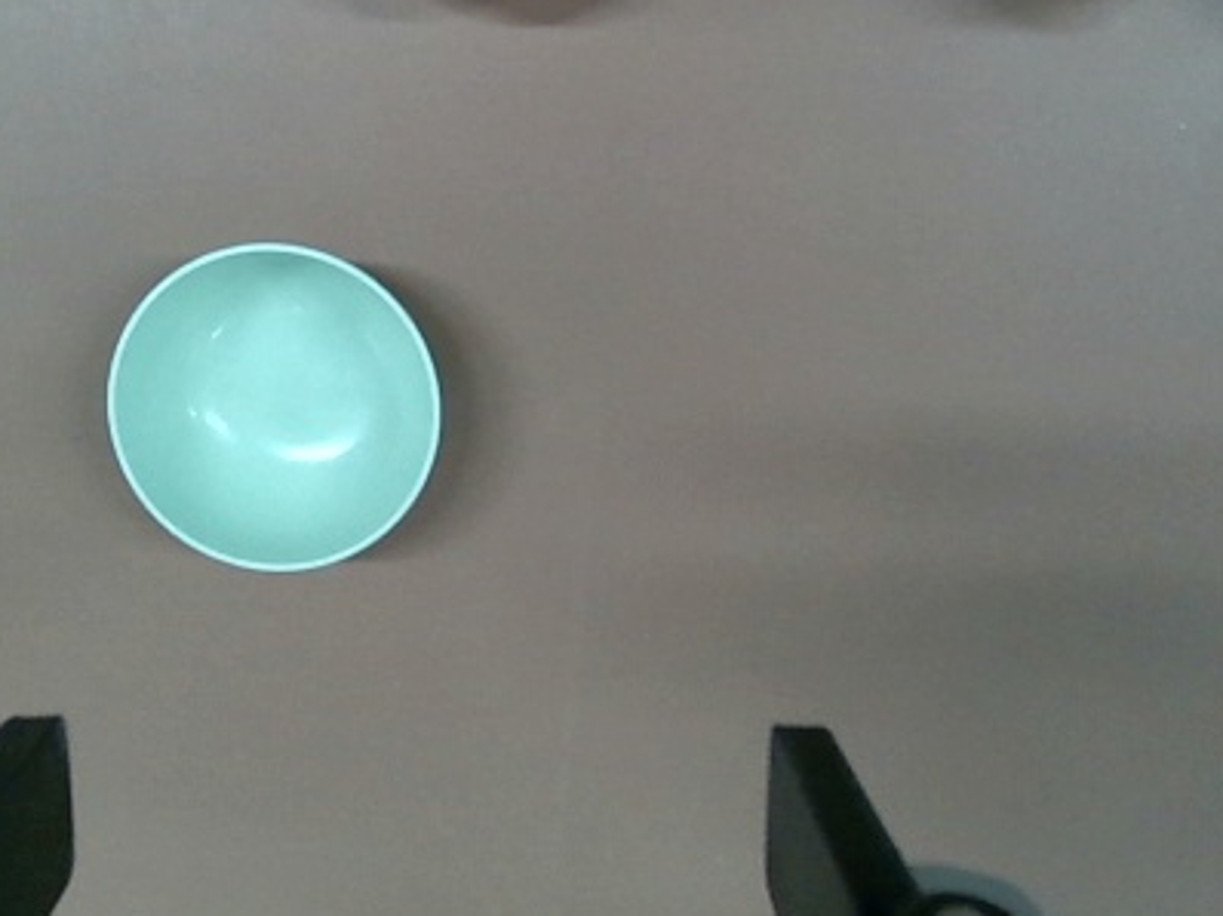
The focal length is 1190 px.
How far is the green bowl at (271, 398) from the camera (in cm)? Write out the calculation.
Real span ~ 13.4 cm
Opposite edges: (109, 407), (437, 407)
Span in pixels = 437 - 109 = 328 px
Depth = focal length * real span / span in pixels = 1190 * 13.4 / 328 = 48.6 cm
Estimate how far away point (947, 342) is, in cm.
52.1
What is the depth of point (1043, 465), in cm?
52.8
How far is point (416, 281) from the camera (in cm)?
52.5
